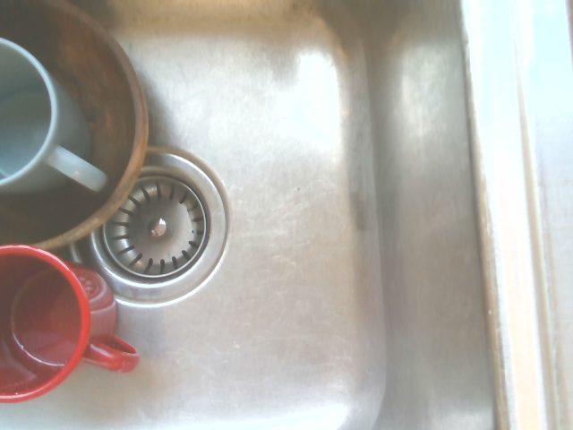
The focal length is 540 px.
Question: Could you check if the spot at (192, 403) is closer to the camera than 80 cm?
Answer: yep

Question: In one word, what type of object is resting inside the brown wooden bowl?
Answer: Mug.

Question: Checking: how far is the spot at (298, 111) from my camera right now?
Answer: 40.6 cm

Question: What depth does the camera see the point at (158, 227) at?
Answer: 39.8 cm

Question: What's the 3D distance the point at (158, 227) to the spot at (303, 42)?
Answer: 17.6 cm

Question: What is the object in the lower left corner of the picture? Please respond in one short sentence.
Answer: It is a red mug with a handle.

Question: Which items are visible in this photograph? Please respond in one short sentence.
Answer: A pale blue-grey mug, a brown bowl, a red mug and a drain strainer are visible in a metal sink.

